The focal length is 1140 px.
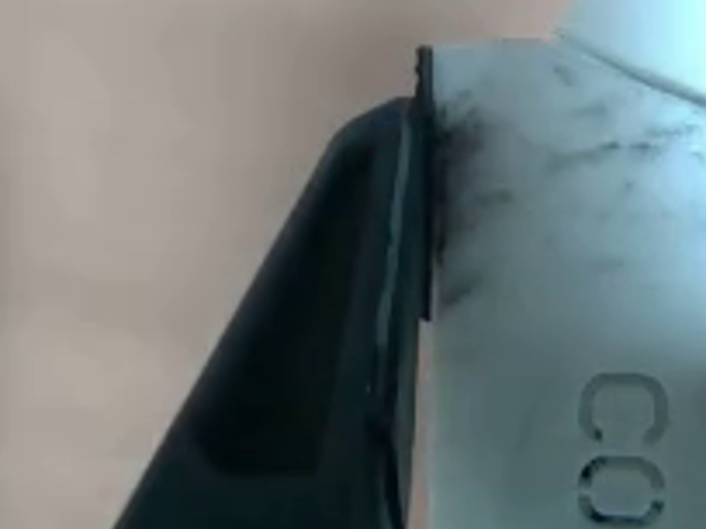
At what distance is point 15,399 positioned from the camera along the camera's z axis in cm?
43.9

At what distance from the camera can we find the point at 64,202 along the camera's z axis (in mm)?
475

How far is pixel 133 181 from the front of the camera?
1.569 ft

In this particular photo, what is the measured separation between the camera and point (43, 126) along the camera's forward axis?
19.52 inches

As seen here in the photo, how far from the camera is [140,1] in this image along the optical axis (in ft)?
1.72

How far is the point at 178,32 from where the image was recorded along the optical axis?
516mm

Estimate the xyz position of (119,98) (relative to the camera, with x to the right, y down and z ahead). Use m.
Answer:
(-0.098, -0.072, 0.501)

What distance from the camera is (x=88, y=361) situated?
44.2cm

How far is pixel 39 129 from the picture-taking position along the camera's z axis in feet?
1.62

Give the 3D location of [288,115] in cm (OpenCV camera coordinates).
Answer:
(-2.6, -6.5, 49.3)

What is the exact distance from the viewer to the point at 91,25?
521mm
